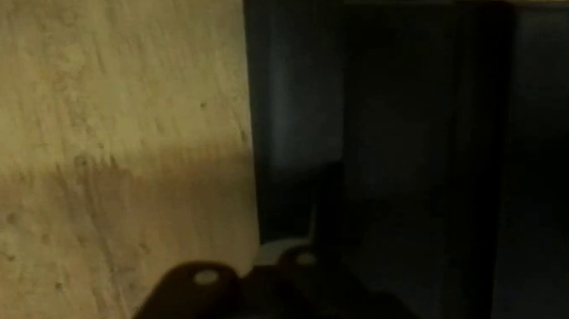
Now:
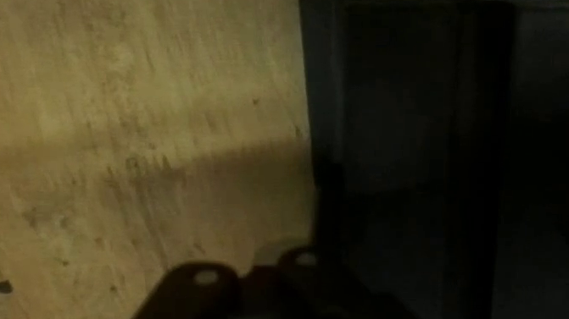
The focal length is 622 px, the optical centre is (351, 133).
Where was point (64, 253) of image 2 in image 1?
[10, 248]
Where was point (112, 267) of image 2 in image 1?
[57, 264]
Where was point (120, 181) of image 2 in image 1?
[68, 179]
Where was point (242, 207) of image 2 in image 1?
[188, 208]
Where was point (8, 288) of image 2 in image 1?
out of view
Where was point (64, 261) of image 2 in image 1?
[10, 256]
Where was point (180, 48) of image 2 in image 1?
[130, 50]
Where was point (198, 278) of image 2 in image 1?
on the gripper
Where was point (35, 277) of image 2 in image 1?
out of view
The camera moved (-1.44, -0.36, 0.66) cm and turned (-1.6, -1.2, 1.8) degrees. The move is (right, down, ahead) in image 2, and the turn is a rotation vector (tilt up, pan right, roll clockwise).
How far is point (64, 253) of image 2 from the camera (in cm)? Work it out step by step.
In image 1: (10, 248)
Lens distortion: small
Corrected for the turn = (10, 248) rotated by (1.6, 1.2, -1.8) degrees = (32, 239)
Parallax in x = 32 - 64 = -32 px
Pixels from centre = 32 - 351 = -319 px
Depth = (focal length · move right - pixels from centre · move ahead) / parallax = (622 · (-1.44) - (-319) · 0.66) / (-32) = (-895.68 - (-210.54)) / (-32) = -685.14 / (-32) = 21.4 cm
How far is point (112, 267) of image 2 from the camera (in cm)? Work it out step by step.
In image 1: (57, 264)
Lens distortion: small
Corrected for the turn = (57, 264) rotated by (1.6, 1.2, -1.8) degrees = (78, 254)
Parallax in x = 78 - 112 = -34 px
Pixels from centre = 78 - 351 = -273 px
Depth = (focal length · move right - pixels from centre · move ahead) / parallax = (622 · (-1.44) - (-273) · 0.66) / (-34) = (-895.68 - (-180.18)) / (-34) = -715.5 / (-34) = 21.0 cm
